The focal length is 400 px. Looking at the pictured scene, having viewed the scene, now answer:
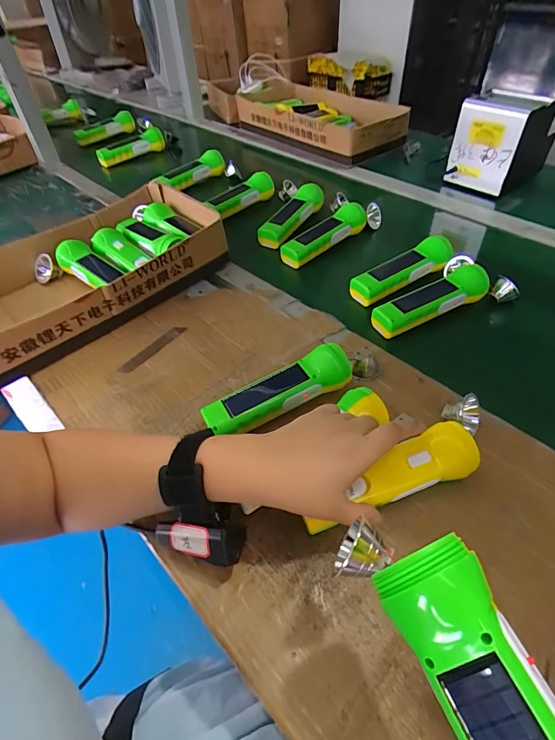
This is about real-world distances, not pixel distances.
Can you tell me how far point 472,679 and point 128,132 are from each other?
1330 mm

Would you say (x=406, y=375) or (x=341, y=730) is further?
(x=406, y=375)

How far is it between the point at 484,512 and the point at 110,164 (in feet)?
3.513

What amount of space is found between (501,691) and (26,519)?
0.318 meters

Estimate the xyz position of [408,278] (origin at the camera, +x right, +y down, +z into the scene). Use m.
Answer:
(0.189, -0.131, 0.571)

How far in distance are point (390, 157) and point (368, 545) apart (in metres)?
0.960

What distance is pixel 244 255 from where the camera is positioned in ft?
2.206

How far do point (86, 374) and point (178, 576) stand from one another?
280 millimetres

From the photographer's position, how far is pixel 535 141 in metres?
0.737

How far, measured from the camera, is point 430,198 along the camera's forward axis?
2.627 feet

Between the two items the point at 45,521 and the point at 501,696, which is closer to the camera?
the point at 501,696

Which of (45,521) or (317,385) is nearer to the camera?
(45,521)

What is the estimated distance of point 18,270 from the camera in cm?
60.9

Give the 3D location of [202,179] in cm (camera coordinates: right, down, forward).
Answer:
(-16.7, -42.3, 89.6)

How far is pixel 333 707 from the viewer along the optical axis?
0.265 meters

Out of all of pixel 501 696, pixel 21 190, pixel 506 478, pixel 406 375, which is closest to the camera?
pixel 501 696

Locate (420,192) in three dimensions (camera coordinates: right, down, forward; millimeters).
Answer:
(292, -362, 814)

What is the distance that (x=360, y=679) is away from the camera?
0.904 ft

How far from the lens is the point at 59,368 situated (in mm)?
504

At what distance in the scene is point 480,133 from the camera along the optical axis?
2.417 feet

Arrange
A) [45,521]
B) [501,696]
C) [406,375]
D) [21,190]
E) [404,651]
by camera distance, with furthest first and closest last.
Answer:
[21,190], [406,375], [45,521], [404,651], [501,696]

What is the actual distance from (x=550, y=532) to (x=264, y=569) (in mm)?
247

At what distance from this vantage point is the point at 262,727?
1.057ft
